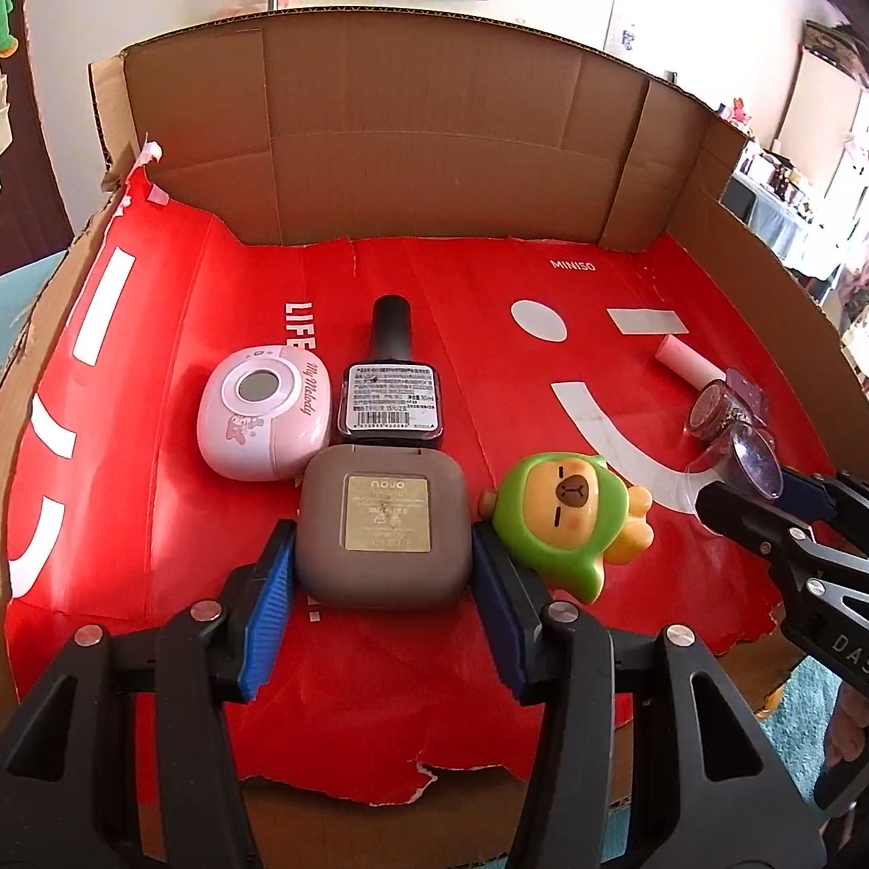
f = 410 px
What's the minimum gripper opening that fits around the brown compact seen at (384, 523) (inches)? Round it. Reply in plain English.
To grasp the brown compact seen at (384, 523), the gripper must open about 2 in.

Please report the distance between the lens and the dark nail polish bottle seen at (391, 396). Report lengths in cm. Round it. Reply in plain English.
In camera coordinates, the dark nail polish bottle seen at (391, 396) has a depth of 14 cm.

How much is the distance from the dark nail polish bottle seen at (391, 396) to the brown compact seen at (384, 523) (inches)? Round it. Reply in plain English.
The real-world distance between the dark nail polish bottle seen at (391, 396) and the brown compact seen at (384, 523) is approximately 2 in.

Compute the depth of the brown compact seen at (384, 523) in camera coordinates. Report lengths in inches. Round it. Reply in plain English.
Along the camera's viewing axis, the brown compact seen at (384, 523) is 4 in out.

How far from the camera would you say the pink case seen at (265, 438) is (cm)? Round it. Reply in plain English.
The pink case seen at (265, 438) has a depth from the camera of 12 cm.

